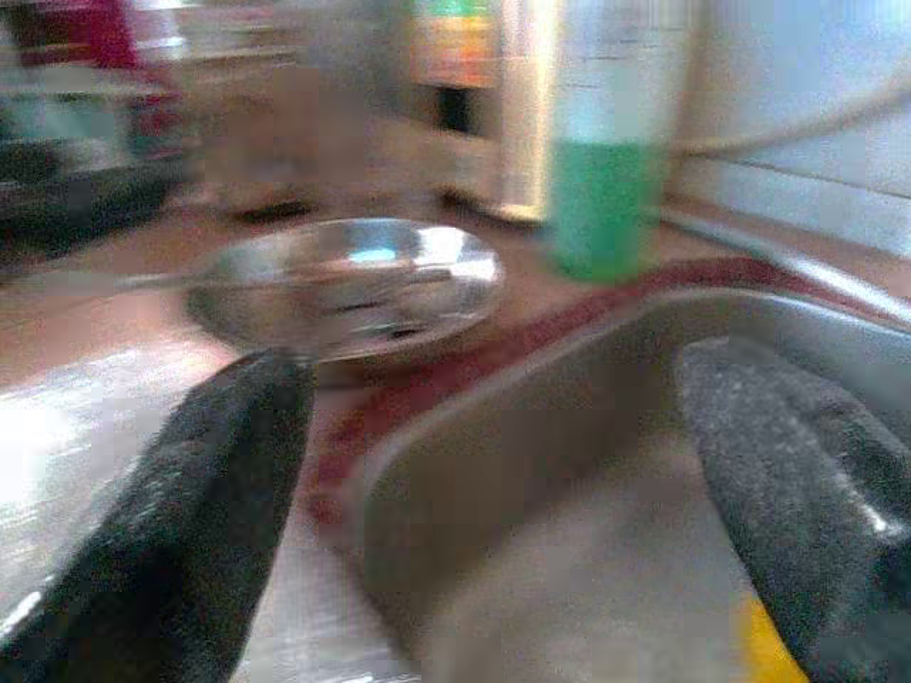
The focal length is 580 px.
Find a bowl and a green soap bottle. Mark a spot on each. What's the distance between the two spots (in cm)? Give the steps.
Bowl: at (348, 285), depth ~ 33.6 cm
Green soap bottle: at (605, 187), depth ~ 30.9 cm
Gap in the image plane ~ 15.3 cm
Depth gap = 33.6 - 30.9 = 2.7 cm
Total distance = sqrt(gap in the image plane**2 + depth gap**2) = sqrt(15.3**2 + 2.7**2) = 15.5 cm
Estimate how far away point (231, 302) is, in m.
0.30
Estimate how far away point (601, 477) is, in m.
0.38
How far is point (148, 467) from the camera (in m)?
0.06
